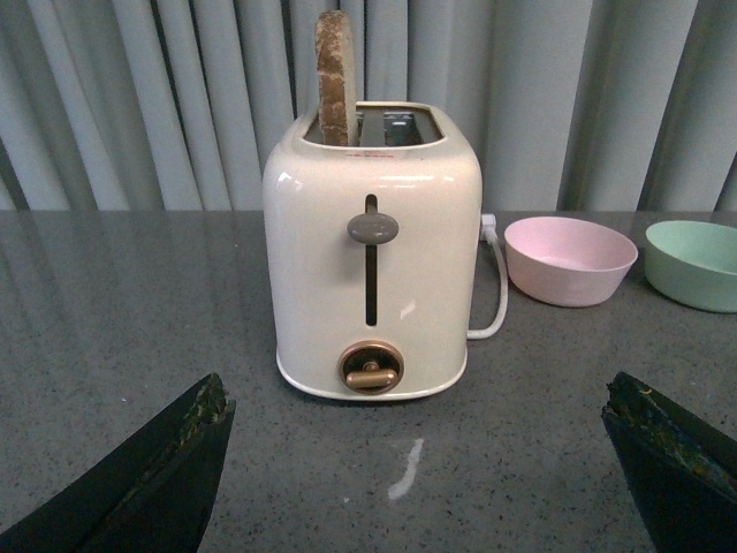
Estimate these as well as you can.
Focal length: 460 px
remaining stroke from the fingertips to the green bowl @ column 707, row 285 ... 0.261 m.
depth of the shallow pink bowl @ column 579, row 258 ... 0.477 m.
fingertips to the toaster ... 0.125 m.
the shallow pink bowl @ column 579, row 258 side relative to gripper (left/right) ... Right.
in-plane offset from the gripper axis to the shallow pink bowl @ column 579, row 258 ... 0.212 m to the right; 0.147 m down.
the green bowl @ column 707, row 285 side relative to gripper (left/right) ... Right.
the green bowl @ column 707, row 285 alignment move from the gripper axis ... 0.284 m to the right; 0.128 m down.
